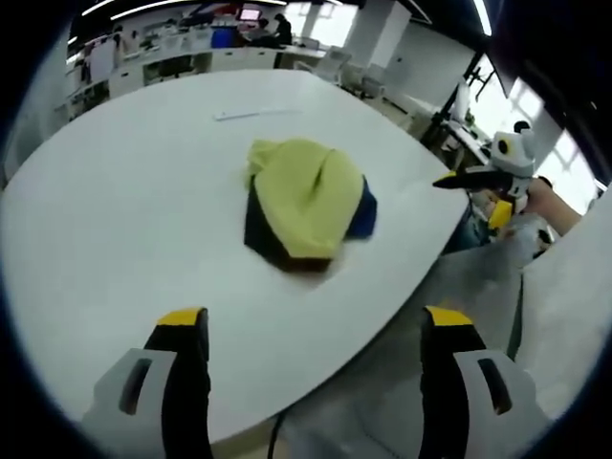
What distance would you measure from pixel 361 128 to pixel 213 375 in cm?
73.1

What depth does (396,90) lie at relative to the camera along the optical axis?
376.6 cm

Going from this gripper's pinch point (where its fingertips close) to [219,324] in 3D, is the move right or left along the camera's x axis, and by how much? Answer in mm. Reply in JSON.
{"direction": "left", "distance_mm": 107}

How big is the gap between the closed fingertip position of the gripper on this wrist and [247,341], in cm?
13.2

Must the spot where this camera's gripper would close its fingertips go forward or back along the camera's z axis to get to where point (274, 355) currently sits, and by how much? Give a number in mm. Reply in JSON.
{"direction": "forward", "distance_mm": 70}

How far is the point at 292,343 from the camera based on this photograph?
0.684 ft

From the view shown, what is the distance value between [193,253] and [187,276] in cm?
3.4

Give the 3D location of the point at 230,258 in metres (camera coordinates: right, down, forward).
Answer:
(-0.110, 0.045, 0.250)

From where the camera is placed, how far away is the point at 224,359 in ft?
0.569

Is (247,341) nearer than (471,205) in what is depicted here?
Yes

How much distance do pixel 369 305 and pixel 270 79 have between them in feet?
3.168

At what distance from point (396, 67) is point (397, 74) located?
18.7 centimetres

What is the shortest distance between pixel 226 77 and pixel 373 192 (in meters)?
0.836

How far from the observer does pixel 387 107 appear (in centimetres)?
389.3

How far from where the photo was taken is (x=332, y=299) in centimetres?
25.6

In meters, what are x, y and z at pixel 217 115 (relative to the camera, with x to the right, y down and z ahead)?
(-0.264, -0.299, 0.452)

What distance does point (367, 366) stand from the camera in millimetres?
227

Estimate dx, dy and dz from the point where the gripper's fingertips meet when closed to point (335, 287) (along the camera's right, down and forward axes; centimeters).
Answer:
(3.2, 3.6, 14.4)

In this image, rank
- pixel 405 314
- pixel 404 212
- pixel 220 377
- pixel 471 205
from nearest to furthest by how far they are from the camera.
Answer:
pixel 220 377 → pixel 405 314 → pixel 404 212 → pixel 471 205

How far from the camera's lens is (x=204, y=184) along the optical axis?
0.309 meters

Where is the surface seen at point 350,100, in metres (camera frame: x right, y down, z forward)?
(0.172, -0.584, 0.821)

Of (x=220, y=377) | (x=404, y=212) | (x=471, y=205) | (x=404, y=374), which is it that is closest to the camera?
(x=220, y=377)

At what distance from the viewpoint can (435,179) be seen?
0.577 m

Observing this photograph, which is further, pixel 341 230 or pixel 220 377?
pixel 341 230

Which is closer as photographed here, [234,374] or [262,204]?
[234,374]

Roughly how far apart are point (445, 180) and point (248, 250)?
0.310m

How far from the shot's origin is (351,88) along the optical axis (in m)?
3.010
